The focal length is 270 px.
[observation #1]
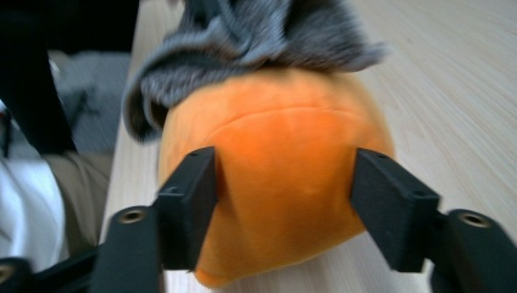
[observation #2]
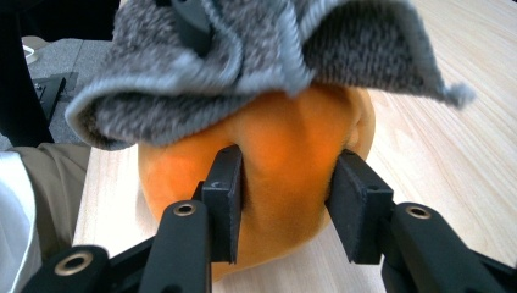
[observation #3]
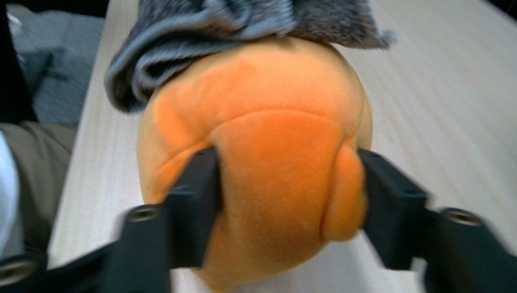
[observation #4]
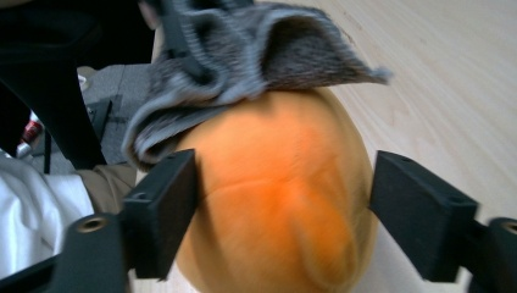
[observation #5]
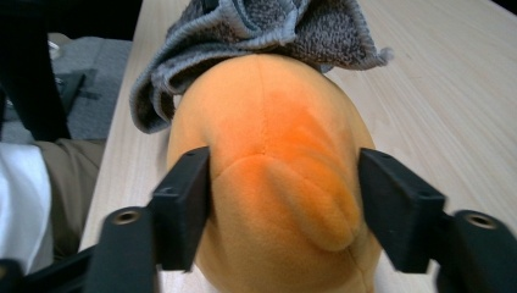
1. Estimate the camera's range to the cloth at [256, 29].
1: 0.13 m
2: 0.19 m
1
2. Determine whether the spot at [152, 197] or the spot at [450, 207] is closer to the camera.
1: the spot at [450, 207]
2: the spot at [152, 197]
2
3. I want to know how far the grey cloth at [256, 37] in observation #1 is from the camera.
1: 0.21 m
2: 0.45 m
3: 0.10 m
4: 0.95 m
3
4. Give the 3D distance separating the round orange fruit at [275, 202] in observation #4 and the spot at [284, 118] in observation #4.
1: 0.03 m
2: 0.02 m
1
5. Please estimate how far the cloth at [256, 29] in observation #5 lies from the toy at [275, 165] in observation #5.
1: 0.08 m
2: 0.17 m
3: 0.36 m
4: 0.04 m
1
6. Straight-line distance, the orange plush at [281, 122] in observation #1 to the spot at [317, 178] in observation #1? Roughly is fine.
0.02 m
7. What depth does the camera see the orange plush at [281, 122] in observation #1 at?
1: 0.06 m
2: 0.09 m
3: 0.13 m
2
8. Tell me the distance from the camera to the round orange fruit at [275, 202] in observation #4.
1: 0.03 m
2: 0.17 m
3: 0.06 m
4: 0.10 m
4
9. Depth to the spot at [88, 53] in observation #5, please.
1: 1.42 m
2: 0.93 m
1
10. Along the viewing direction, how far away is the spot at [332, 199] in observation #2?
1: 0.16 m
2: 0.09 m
2
